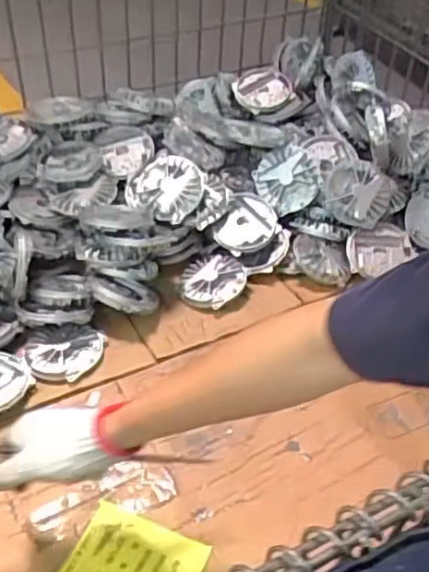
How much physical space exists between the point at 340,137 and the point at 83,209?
44.6cm

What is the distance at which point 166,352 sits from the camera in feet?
3.00

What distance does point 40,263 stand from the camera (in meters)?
0.98

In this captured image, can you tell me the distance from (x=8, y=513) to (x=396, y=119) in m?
0.86

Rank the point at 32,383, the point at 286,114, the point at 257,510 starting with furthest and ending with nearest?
the point at 286,114, the point at 32,383, the point at 257,510

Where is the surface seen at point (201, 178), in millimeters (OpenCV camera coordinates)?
(-20, -172, 1017)

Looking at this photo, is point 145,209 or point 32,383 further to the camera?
point 145,209

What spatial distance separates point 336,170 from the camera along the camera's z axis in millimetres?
1044

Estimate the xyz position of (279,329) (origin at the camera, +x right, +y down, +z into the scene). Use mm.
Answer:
(51, 34, 500)

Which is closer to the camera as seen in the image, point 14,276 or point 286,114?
point 14,276

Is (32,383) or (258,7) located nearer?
(32,383)

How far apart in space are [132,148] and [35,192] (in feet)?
0.60

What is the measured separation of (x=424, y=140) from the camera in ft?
3.31

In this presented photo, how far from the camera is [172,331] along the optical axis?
3.072 feet

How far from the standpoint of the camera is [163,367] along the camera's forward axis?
0.90 metres

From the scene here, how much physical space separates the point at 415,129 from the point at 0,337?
72.5 cm

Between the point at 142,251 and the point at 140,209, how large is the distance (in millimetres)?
103

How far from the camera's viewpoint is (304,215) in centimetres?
104.7

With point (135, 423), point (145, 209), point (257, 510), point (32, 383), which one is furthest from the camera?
point (145, 209)

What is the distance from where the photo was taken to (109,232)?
3.085 ft

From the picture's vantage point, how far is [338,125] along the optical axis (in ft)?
3.51

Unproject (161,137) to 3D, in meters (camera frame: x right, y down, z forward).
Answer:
(-0.092, -0.261, 1.119)

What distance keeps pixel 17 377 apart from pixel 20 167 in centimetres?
42.3
